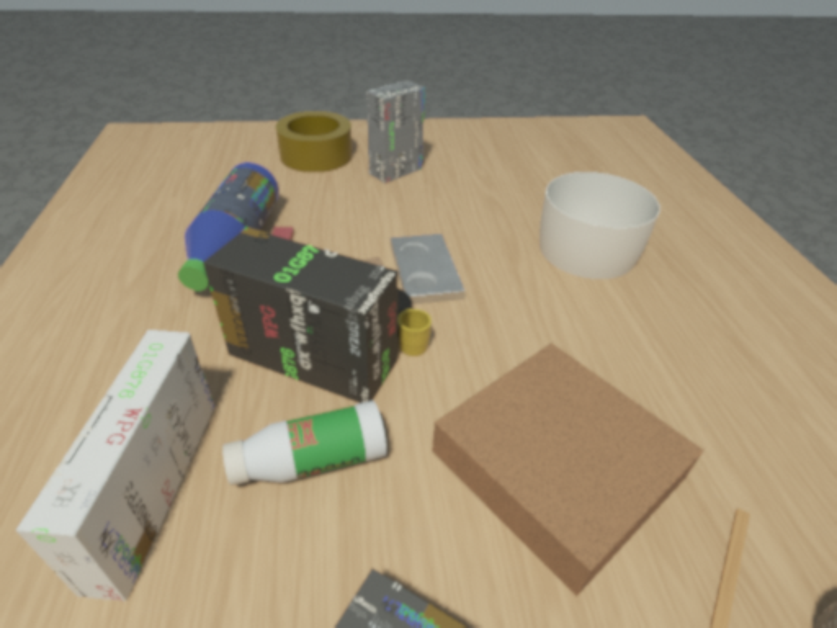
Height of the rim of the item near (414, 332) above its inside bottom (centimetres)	3.3cm
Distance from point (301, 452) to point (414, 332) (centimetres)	15.3cm
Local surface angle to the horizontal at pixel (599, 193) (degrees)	88 deg
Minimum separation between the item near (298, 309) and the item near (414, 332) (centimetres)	1.1cm
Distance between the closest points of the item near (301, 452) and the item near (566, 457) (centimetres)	3.8cm
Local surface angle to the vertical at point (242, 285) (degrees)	0 deg
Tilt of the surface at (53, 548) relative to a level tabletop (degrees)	90 deg
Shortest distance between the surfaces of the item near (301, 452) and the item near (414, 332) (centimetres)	8.3cm
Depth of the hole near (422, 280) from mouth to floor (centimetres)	0.7cm
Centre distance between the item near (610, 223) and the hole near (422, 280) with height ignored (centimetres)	21.8cm
